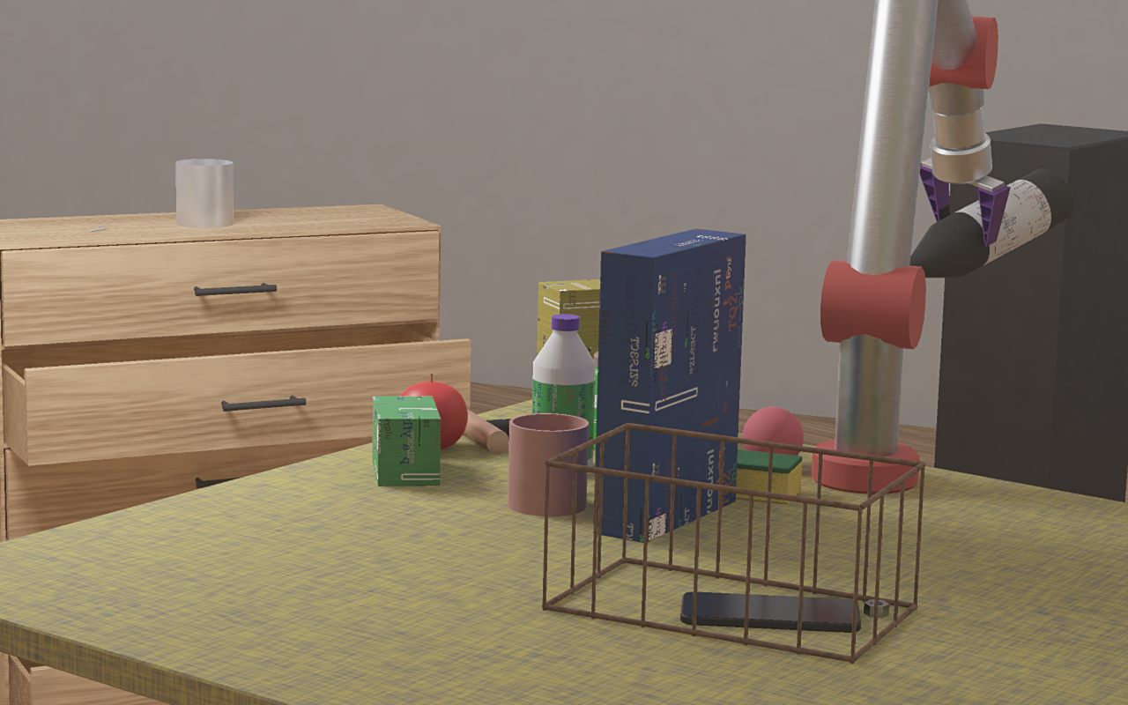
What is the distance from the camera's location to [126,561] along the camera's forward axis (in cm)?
218.4

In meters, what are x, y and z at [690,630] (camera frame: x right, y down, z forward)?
(0.107, 0.235, 2.009)

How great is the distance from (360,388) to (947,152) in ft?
3.58

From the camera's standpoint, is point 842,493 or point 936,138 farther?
point 936,138

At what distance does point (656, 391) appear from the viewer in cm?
226.9

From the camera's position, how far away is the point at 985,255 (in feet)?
9.78

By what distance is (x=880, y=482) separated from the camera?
2.48 meters

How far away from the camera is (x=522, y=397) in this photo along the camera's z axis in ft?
19.81

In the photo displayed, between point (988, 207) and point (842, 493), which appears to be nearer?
point (842, 493)

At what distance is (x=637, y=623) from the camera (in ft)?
6.66

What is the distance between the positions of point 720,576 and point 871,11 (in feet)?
12.17

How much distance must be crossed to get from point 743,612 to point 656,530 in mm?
263

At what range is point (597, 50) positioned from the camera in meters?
5.93

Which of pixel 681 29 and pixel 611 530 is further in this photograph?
pixel 681 29

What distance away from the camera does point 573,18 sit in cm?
593.9

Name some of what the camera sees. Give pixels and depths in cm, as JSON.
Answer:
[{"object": "box", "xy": [669, 374], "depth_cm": 228.6}, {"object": "bottle", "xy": [1019, 225], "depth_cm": 300.0}]

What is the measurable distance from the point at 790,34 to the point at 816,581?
12.377 ft

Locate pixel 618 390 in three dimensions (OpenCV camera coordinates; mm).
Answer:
(52, 37, 2274)
